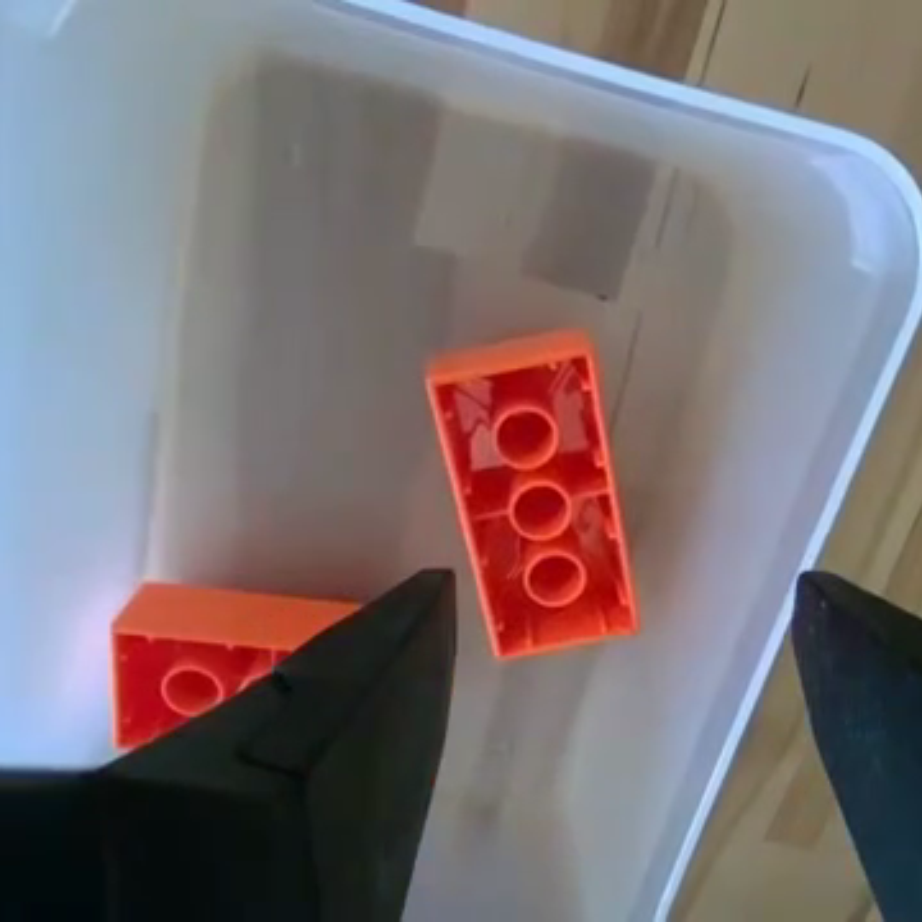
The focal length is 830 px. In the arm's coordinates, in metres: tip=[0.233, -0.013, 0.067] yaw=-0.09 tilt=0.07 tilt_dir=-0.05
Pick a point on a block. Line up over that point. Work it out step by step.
Block: at (510, 388)
Spot straight below the gripper: (595, 467)
Offset right in the image ~ -0.016 m
Offset up in the image ~ 0.016 m
Image right, in the arm's axes = (cos(yaw), sin(yaw)) = (cos(-0.09), sin(-0.09)) = (0.996, -0.090)
Image up, in the arm's axes = (-sin(yaw), cos(yaw)) = (0.090, 0.996)
Move = offset right * image right + offset up * image up = -0.016 * (0.996, -0.090) + 0.016 * (0.090, 0.996) = (-0.014, 0.017) m
Target = tip + move = (0.233, -0.013) + (-0.014, 0.017) = (0.219, 0.004) m
Distance to move = sqrt((-0.014)**2 + 0.017**2) = 0.022 m
Lined up before the move (within 0.02 m)? 0.022 >= 0.02, so no
